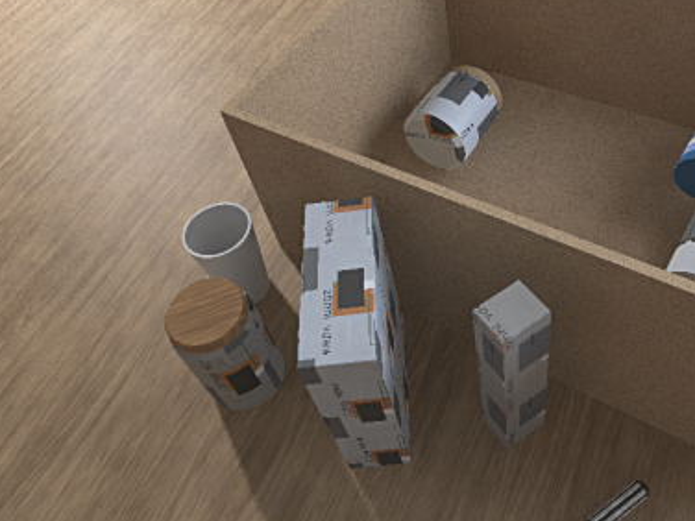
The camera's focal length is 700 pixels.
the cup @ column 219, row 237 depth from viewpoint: 79.2 cm
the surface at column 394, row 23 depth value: 84.6 cm
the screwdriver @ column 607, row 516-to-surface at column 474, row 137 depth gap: 24.7 cm
